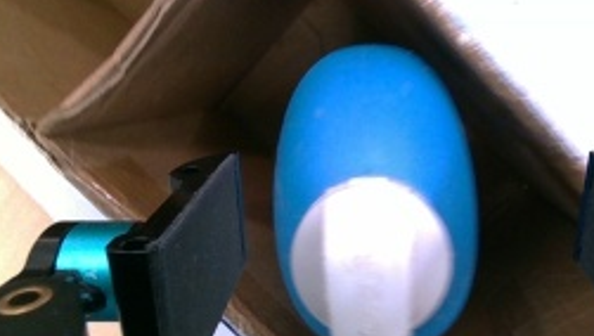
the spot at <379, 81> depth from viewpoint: 0.121 m.
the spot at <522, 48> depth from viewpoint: 0.271 m.
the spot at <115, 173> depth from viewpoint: 0.155 m.
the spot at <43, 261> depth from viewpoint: 0.083 m.
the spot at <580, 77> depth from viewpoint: 0.267 m.
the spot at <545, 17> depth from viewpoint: 0.266 m.
